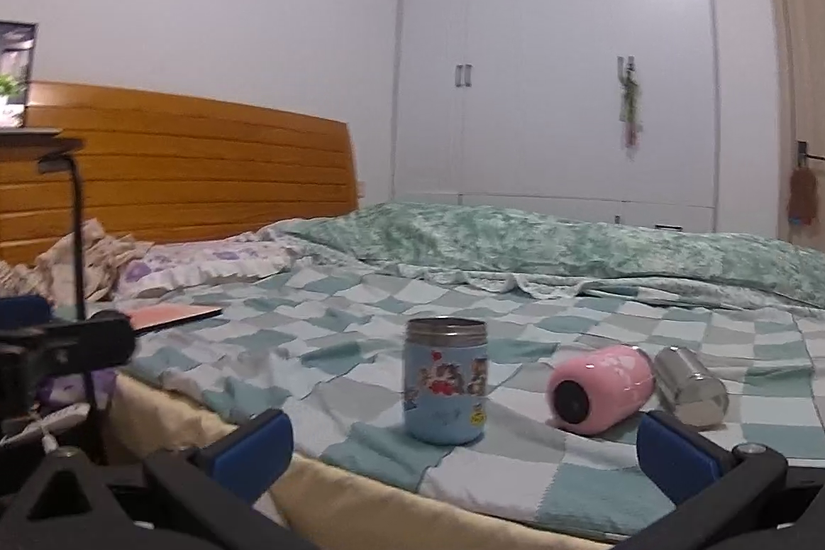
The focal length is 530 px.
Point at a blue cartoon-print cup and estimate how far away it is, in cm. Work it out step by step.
Pixel: (447, 361)
Opposite edges: (444, 444), (446, 318)
Size in pixels = sqrt((446 - 444)^2 + (444 - 318)^2) = 126 px
Real size ≈ 11.9 cm
Depth = focal length * real size / size in pixels = 530 * 11.9 / 126 = 50.1 cm
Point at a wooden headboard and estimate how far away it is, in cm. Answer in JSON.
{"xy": [167, 166], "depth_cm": 153.8}
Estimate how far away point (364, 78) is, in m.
2.587
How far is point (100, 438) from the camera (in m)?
0.526
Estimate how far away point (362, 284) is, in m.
1.271
